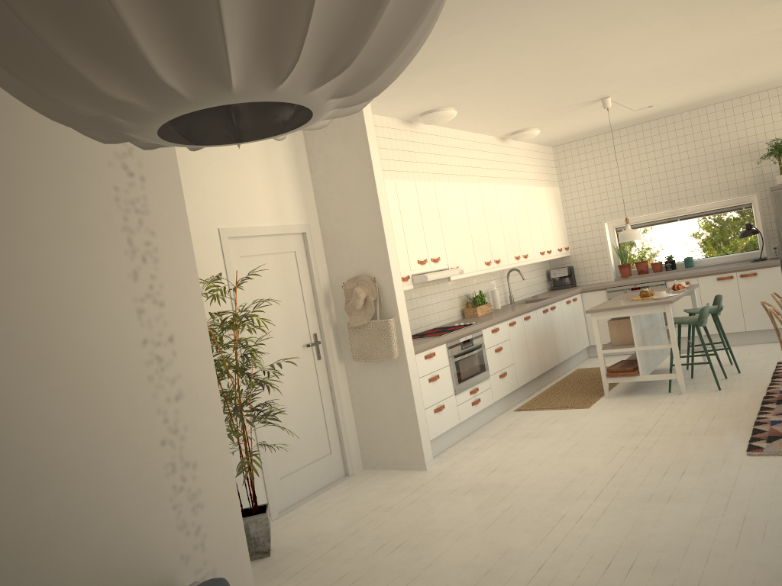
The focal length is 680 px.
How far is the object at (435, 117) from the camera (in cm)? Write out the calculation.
Edges: (418, 120), (457, 113)
Real span: about 35.3 cm
Apparent span = sqrt((457 - 418)^2 + (120 - 113)^2) = 40 px
Depth = focal length * real span / apparent span = 680 * 35.3 / 40 = 600.1 cm
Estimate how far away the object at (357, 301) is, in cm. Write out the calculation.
Edges: (359, 275), (362, 325)
Real span: about 39.0 cm
Apparent span = sqrt((362 - 359)^2 + (325 - 275)^2) = 50 px
Depth = focal length * real span / apparent span = 680 * 39.0 / 50 = 530.4 cm
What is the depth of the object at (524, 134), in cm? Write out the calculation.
Edges: (508, 136), (540, 132)
Real span: about 36.8 cm
Apparent span = sqrt((540 - 508)^2 + (136 - 132)^2) = 32 px
Depth = focal length * real span / apparent span = 680 * 36.8 / 32 = 782.0 cm
